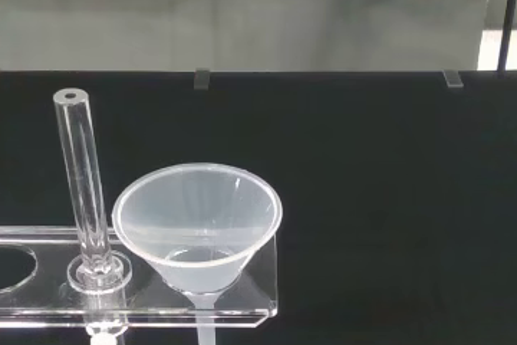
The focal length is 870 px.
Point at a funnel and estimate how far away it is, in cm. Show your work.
Position in the image: (197, 220)
Edge pixels: (113, 212), (239, 272)
Span in pixels = sqrt((239 - 113)^2 + (272 - 212)^2) = 140 px
Actual span: about 7.4 cm
Distance = focal length * actual span / span in pixels = 870 * 7.4 / 140 = 46.0 cm
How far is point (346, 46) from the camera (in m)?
1.260
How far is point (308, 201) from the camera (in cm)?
84.0
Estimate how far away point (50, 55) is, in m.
1.249
